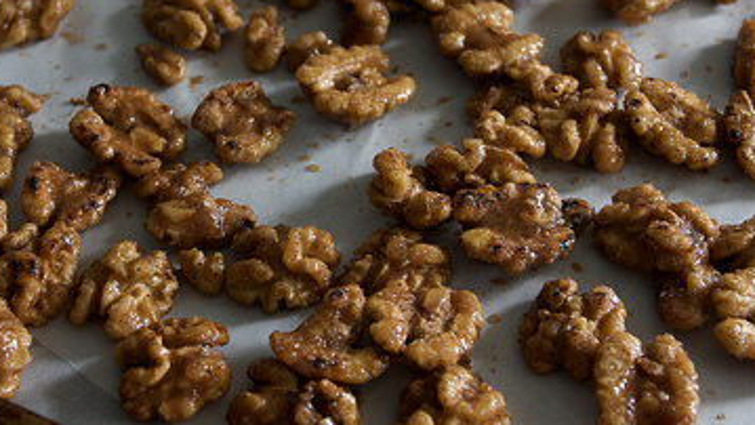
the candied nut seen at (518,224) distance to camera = 0.39 m
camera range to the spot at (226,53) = 0.45 m
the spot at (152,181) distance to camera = 0.41 m
